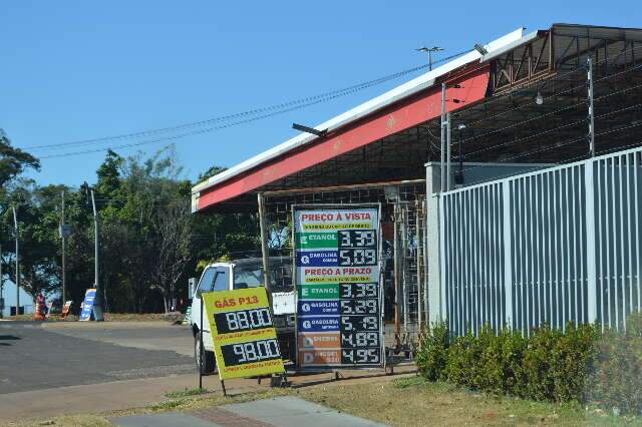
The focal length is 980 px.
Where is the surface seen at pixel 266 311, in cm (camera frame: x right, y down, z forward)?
(-78, 140, 1409)

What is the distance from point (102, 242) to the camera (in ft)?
181

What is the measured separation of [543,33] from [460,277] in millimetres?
5916

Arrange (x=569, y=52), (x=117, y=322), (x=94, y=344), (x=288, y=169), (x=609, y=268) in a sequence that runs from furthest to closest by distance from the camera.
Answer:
(x=117, y=322) > (x=288, y=169) > (x=94, y=344) > (x=569, y=52) > (x=609, y=268)

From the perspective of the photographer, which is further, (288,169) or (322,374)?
(288,169)

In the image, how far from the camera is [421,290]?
15422 millimetres

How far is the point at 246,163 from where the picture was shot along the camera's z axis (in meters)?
34.6

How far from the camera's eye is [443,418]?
1076cm

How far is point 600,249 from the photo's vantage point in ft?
34.2

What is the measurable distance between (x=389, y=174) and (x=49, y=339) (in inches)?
496

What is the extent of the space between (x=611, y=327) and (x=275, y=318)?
6.81m

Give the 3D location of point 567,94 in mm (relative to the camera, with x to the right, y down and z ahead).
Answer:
(5416, -2614, 21609)

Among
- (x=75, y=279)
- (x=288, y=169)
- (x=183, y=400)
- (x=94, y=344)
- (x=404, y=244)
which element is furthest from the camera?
(x=75, y=279)

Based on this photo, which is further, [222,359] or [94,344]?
[94,344]

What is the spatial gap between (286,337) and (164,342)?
10.8m

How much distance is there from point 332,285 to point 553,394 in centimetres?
479

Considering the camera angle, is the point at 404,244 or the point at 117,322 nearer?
the point at 404,244

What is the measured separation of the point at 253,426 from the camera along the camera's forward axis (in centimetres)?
1100

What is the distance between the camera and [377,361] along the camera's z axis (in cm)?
1466

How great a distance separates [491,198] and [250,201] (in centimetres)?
2858

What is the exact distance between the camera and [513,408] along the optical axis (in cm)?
1080

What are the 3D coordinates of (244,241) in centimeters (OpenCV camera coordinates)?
(-440, 158, 5628)

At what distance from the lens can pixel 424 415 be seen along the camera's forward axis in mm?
11031
